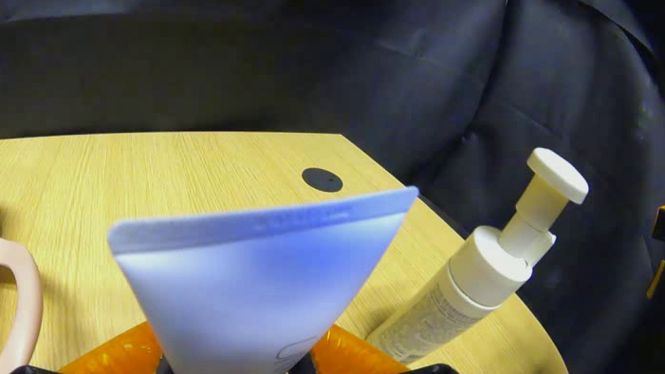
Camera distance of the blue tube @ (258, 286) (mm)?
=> 53mm
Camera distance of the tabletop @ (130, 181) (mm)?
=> 241mm
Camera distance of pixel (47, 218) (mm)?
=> 165mm
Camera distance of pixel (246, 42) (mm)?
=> 323mm
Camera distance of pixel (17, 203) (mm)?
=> 158mm
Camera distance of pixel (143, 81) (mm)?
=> 282mm
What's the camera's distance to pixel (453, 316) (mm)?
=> 140mm
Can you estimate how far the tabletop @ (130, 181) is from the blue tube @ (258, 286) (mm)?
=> 261mm
